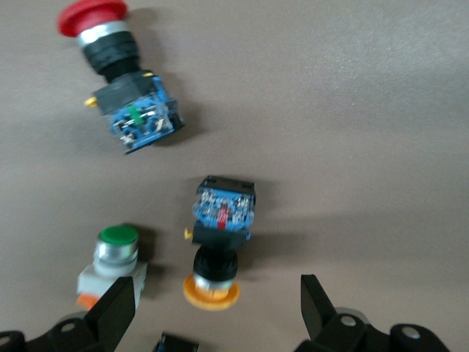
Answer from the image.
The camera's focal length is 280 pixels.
- How big is the green button near <121, 235> along its longest side?
- 2.4 cm
- Depth to the yellow cap near <209, 300>, please.
[A] 61.8 cm
[B] 33.5 cm
[C] 18.2 cm
- [C]
- Let me know the depth of the green button near <121, 235>.
[A] 5.5 cm
[B] 12.7 cm
[C] 8.4 cm
[D] 19.3 cm
- [D]
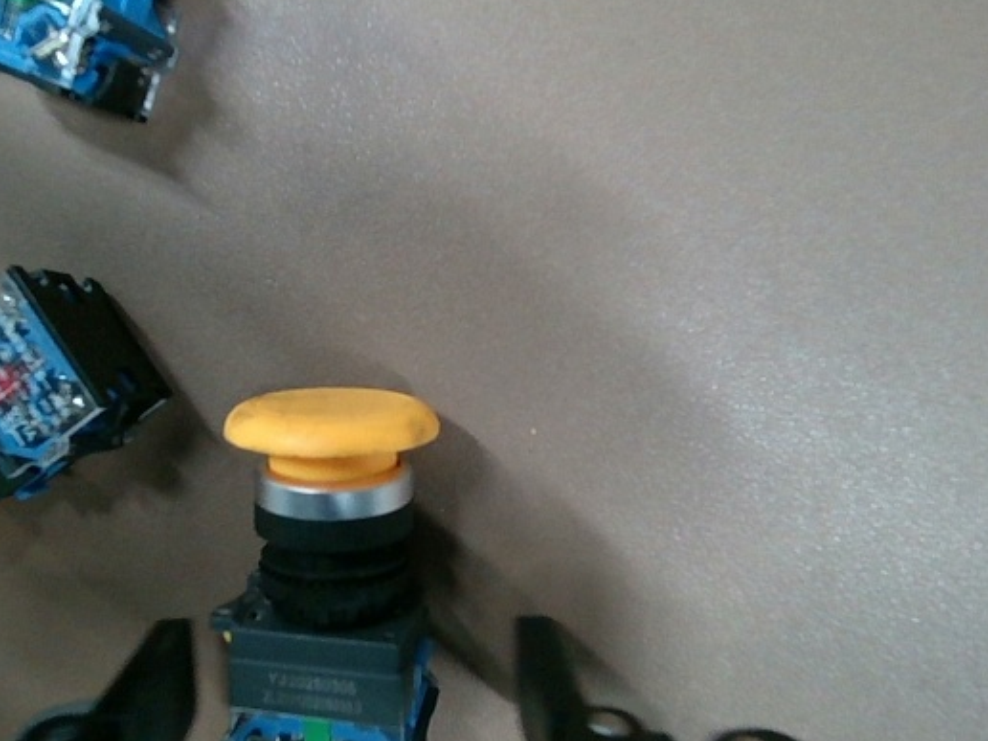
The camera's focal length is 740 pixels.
- How big is the yellow cap near <328, 435> along its longest side?
[A] 7.6 cm
[B] 3.6 cm
- [B]
- Depth to the yellow cap near <328, 435>, please.
[A] 7.1 cm
[B] 12.5 cm
[C] 22.0 cm
[D] 4.0 cm
- [B]
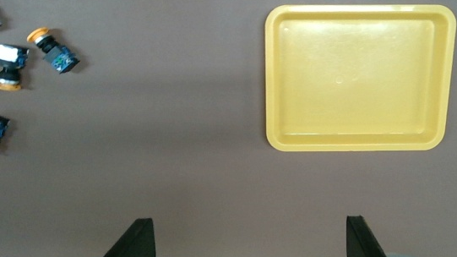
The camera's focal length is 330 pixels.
- Depth to the yellow tray near <359, 73>, please.
[A] 60.9 cm
[B] 17.2 cm
[C] 32.4 cm
- [A]
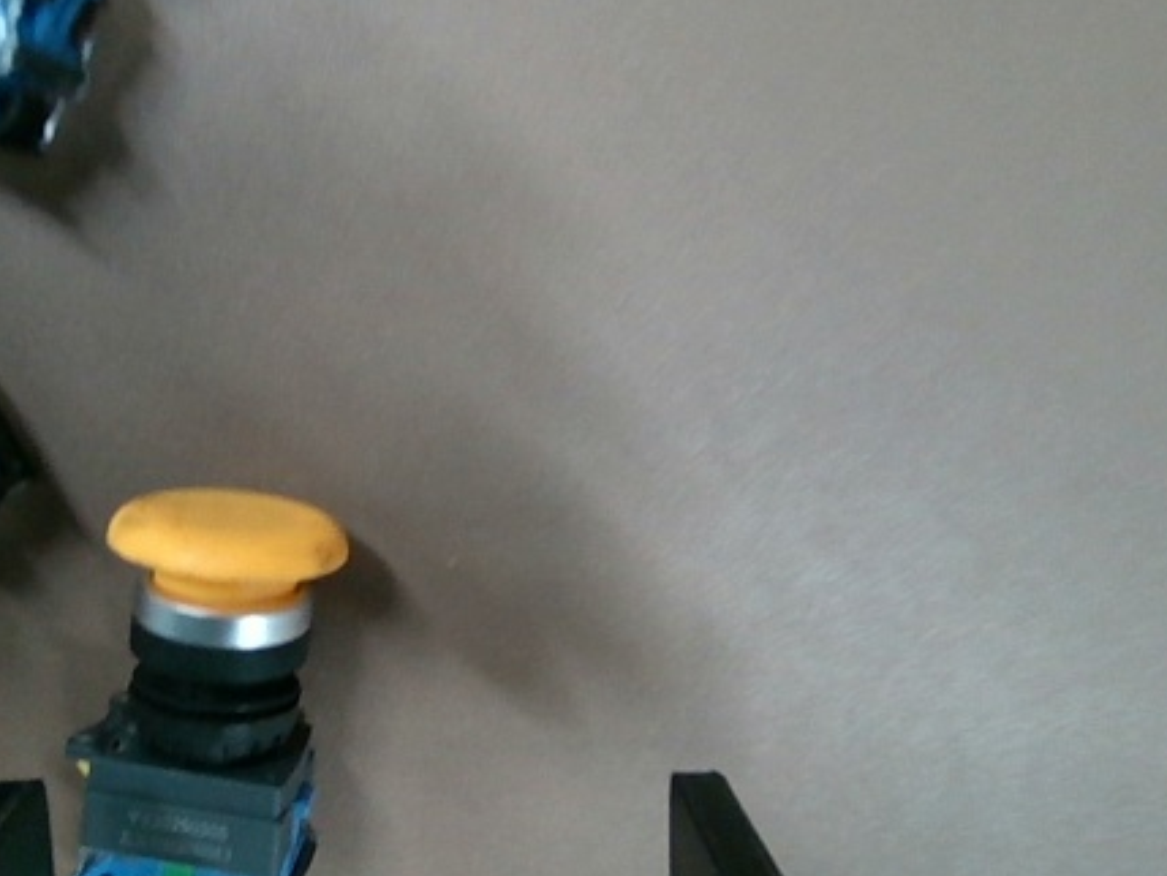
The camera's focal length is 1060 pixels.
- Depth to the yellow cap near <227, 550>, please.
[A] 32.6 cm
[B] 65.8 cm
[C] 132.6 cm
[D] 16.2 cm
- [D]
